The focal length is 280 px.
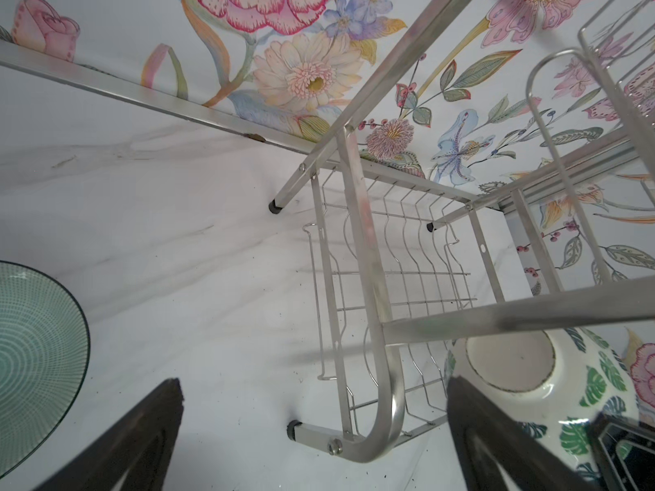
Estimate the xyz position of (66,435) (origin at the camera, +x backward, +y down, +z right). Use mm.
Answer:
(-188, 125, -183)

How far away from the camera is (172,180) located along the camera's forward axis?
0.286 m

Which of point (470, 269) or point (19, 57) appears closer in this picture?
point (19, 57)

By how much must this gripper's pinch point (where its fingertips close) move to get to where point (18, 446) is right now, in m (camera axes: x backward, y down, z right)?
(-0.048, 0.052, -0.161)

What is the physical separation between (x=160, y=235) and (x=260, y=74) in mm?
222

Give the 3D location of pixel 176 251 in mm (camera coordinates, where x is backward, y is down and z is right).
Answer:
(-266, 5, -150)

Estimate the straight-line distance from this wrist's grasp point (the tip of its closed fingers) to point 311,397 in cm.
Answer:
22.5

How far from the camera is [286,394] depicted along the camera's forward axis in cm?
28.2

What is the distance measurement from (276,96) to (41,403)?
366 millimetres

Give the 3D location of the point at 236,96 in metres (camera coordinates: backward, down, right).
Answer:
(-0.359, -0.186, -0.122)

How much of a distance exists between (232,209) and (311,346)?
172 mm

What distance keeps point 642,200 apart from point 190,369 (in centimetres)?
85.0

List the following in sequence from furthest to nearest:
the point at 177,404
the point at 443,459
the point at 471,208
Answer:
the point at 471,208
the point at 443,459
the point at 177,404

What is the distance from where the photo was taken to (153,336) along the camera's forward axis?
235 mm

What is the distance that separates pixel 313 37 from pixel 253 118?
133 mm

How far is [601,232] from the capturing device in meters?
0.630

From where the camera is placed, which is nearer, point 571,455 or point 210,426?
point 571,455

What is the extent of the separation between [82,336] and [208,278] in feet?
0.377

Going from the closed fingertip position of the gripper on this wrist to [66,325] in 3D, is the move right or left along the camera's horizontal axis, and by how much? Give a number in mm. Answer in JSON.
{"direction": "left", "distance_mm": 166}

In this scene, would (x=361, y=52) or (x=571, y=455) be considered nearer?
(x=571, y=455)

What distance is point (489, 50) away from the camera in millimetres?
372

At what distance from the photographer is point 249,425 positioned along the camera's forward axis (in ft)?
0.835

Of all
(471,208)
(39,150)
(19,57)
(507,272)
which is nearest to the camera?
(39,150)

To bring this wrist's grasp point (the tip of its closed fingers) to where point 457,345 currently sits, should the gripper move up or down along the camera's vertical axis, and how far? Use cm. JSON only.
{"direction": "down", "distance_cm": 2.3}

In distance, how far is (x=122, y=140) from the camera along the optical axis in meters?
0.270

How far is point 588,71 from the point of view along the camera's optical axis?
41.6cm

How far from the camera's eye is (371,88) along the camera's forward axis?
201 millimetres
